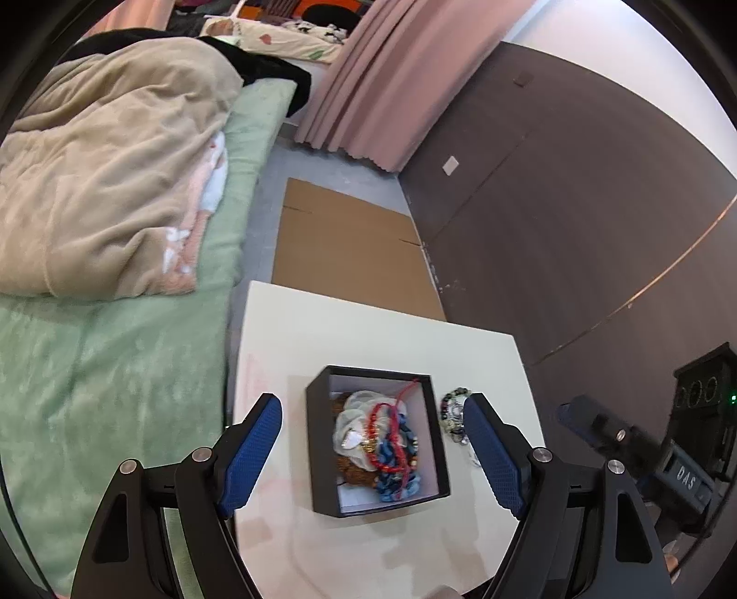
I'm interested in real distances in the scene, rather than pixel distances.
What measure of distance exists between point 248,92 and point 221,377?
832 millimetres

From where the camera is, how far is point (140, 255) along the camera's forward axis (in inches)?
7.92

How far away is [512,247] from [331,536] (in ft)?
3.211

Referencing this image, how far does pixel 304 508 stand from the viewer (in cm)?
19.5

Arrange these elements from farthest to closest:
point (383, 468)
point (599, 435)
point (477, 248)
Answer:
point (477, 248), point (383, 468), point (599, 435)

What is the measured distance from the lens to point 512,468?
6.7 cm

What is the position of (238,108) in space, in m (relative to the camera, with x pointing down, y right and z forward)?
(-0.524, -0.327, 0.498)

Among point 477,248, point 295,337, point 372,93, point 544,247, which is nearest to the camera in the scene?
point 295,337

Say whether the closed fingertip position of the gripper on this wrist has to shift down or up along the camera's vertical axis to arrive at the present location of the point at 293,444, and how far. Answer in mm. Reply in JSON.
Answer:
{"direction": "down", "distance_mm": 72}

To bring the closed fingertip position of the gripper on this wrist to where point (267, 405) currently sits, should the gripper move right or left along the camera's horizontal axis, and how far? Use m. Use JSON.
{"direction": "left", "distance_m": 0.039}

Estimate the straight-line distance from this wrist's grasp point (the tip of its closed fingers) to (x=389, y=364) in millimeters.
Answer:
193

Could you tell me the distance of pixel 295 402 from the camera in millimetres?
245

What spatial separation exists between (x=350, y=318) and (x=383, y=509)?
211 mm

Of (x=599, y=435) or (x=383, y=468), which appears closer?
(x=599, y=435)

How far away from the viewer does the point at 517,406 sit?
389 millimetres

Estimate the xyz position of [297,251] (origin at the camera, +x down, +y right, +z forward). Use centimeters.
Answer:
(-24.1, -25.8, 95.9)

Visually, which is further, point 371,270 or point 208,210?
point 371,270

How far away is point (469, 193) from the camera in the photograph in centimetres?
109.9

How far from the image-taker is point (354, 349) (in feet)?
1.012

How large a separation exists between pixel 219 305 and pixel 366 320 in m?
0.169

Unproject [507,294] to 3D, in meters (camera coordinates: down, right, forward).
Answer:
(-0.087, 0.465, 0.886)

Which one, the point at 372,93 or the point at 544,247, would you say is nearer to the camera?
the point at 544,247

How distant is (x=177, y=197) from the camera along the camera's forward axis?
257 millimetres

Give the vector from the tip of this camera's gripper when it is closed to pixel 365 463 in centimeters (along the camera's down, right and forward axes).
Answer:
(8.4, -0.4, 8.4)

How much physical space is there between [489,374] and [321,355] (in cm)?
26.0

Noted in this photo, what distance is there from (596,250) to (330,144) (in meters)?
1.384

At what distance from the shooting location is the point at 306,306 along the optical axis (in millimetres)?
305
